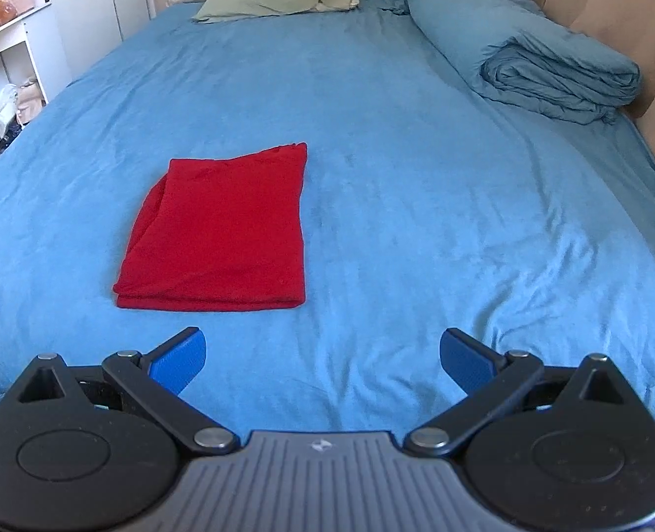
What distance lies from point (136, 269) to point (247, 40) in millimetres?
997

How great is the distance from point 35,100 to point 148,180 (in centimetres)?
91.6

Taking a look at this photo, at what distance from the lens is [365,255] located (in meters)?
0.431

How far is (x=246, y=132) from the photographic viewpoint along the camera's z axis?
65.0 cm

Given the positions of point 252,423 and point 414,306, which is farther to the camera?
point 414,306

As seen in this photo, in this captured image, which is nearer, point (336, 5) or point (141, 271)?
point (141, 271)

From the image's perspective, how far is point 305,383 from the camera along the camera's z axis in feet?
1.025

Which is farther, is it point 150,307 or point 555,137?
point 555,137

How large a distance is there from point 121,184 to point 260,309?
36.5 centimetres

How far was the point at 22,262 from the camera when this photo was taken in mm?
397

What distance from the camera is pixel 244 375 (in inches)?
12.39

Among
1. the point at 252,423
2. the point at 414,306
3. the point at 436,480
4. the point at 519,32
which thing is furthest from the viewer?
the point at 519,32

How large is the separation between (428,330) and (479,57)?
67.8cm

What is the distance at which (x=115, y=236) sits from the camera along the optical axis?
0.443 metres

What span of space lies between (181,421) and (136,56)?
4.305 feet

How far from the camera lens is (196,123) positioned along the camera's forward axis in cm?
68.1

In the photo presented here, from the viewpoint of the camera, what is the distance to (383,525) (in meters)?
0.042

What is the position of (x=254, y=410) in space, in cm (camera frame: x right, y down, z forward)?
(-6.2, 12.3, 29.3)

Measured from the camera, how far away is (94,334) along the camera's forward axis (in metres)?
0.331

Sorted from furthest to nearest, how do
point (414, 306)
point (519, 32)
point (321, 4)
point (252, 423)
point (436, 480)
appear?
point (321, 4) > point (519, 32) > point (414, 306) > point (252, 423) > point (436, 480)

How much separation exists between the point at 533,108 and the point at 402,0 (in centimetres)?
96.0

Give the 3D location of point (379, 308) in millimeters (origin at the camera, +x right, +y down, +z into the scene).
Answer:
(54, 44, 377)

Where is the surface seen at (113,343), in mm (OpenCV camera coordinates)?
(-218, 80, 325)
